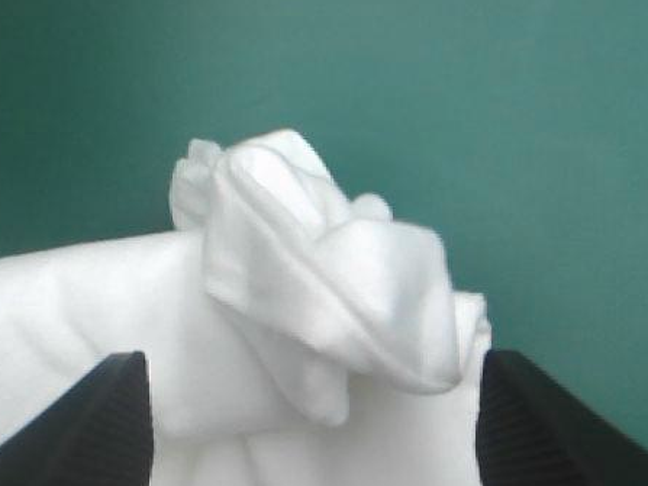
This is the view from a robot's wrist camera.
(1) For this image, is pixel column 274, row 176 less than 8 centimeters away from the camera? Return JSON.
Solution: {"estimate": false}
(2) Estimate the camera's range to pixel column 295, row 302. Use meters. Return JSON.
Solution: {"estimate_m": 0.113}
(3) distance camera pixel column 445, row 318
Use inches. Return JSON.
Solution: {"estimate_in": 5.0}
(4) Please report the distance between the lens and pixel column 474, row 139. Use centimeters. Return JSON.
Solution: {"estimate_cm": 18.0}
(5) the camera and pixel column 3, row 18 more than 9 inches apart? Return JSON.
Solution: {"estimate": false}
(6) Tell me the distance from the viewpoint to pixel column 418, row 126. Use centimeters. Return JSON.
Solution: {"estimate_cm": 18.0}
